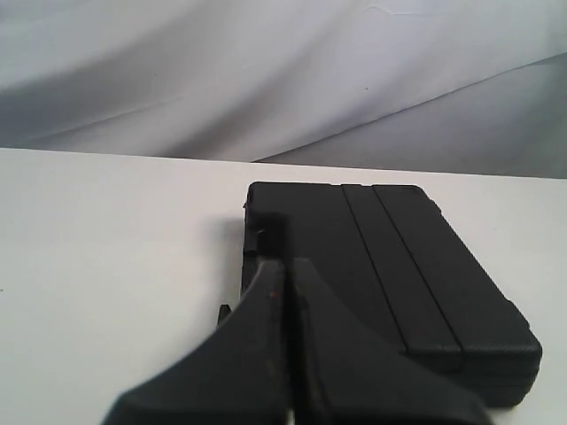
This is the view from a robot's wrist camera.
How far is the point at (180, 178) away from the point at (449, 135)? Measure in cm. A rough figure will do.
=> Roughly 62 centimetres in a straight line.
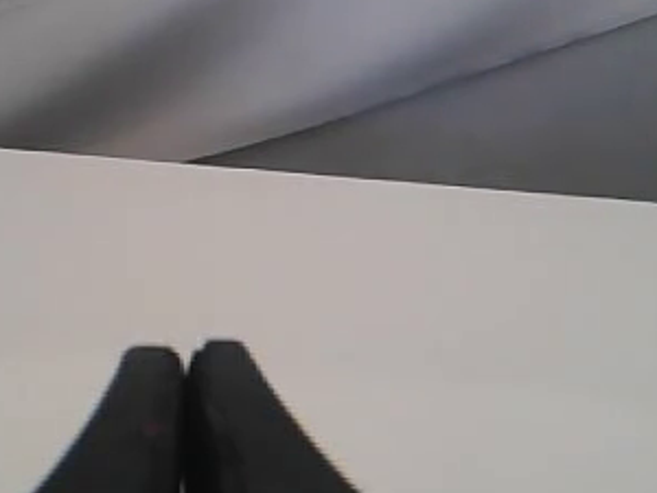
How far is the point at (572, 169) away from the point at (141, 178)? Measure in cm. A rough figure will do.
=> Roughly 48 centimetres in a straight line.
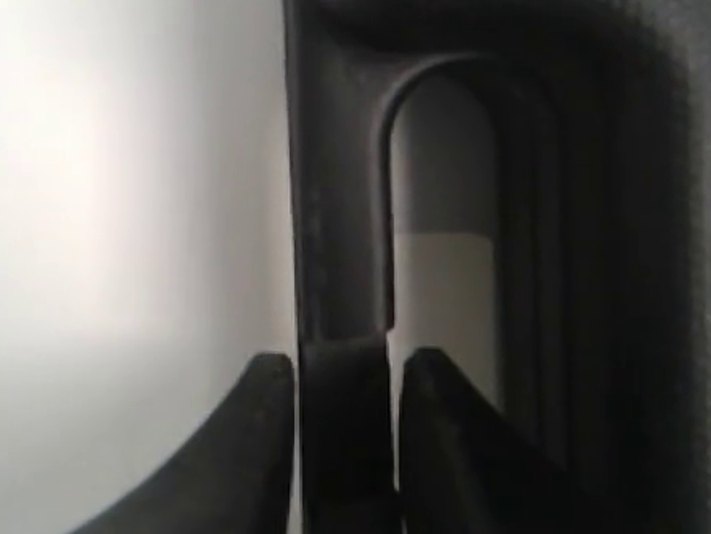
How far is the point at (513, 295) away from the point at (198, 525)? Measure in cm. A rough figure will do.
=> Roughly 8 centimetres in a straight line.
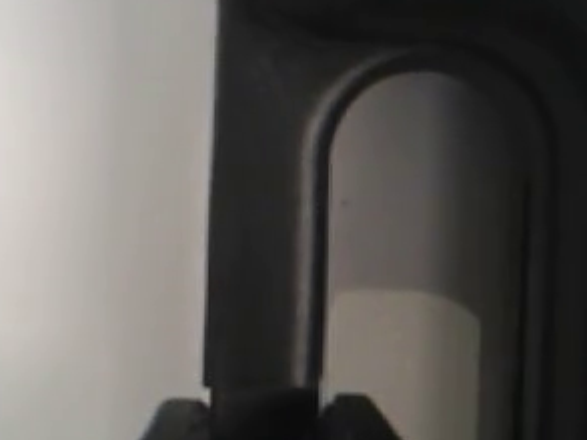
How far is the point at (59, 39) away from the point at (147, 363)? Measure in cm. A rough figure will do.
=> Roughly 6 centimetres in a straight line.
